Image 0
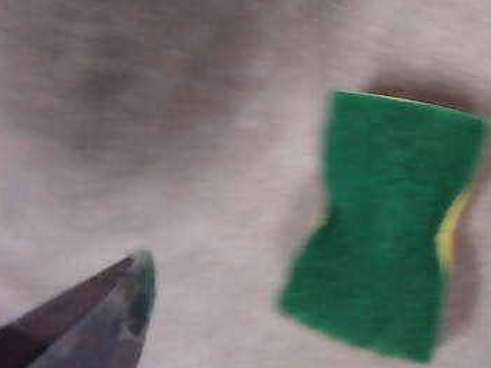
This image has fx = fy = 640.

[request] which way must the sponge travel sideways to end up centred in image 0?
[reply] left
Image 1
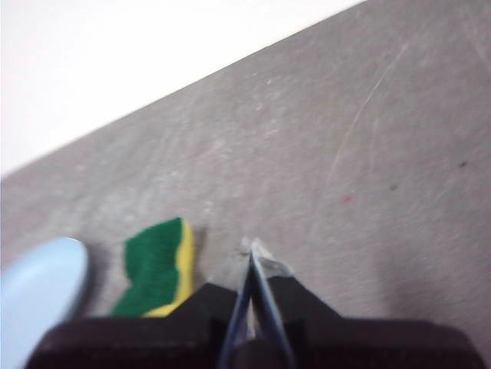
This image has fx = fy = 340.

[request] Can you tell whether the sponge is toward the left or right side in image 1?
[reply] left
